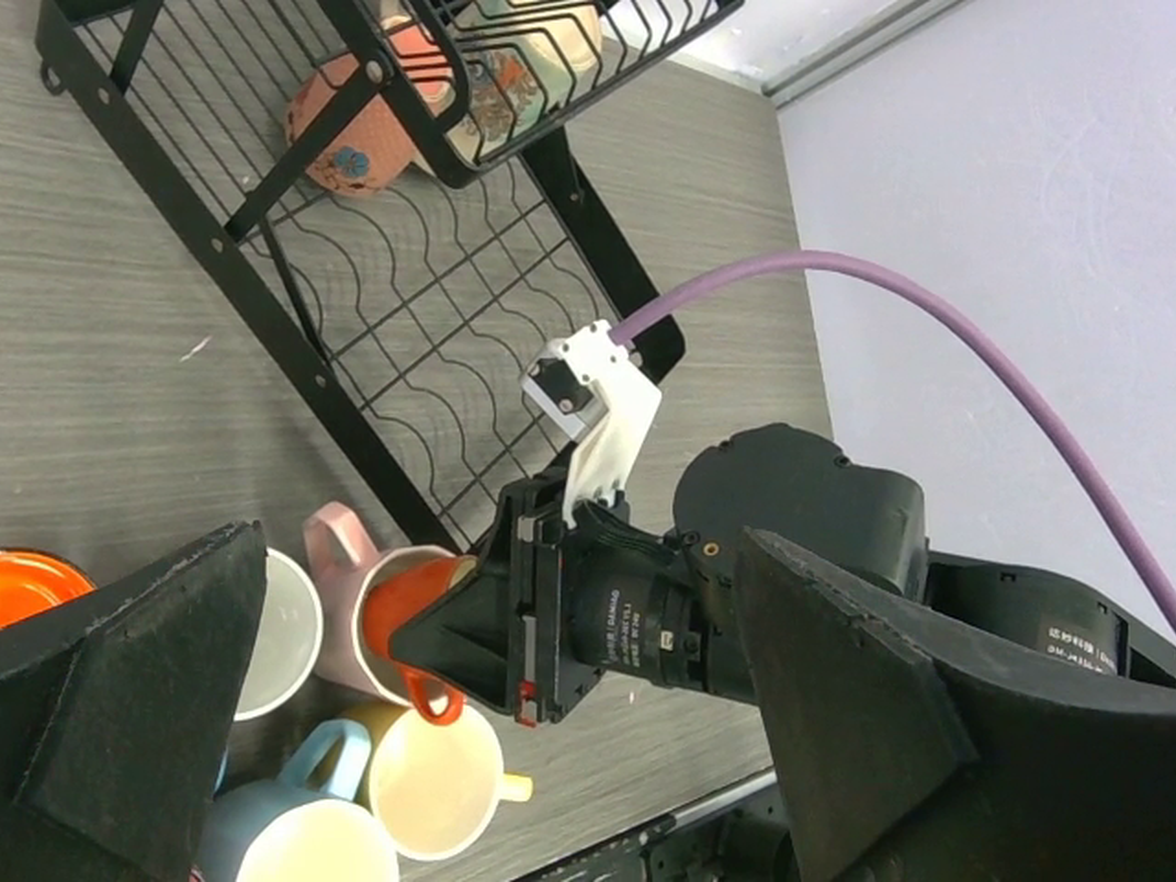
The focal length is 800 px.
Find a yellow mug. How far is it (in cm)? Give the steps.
Position in the image: (438, 785)
Edge pixels: (378, 703), (480, 835)
Size in the image = sqrt((480 - 378)**2 + (835 - 703)**2) = 167 px
True size ~ 9.2 cm
Depth = focal length * true size / size in the image = 800 * 9.2 / 167 = 44.1 cm
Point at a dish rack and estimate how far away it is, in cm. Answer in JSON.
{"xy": [405, 289], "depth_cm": 55.6}
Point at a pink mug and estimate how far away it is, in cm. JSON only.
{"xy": [351, 565], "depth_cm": 42.6}
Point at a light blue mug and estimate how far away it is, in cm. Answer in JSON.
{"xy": [285, 831], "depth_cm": 36.2}
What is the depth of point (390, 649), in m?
0.39
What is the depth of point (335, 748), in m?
0.41
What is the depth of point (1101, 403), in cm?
70.6
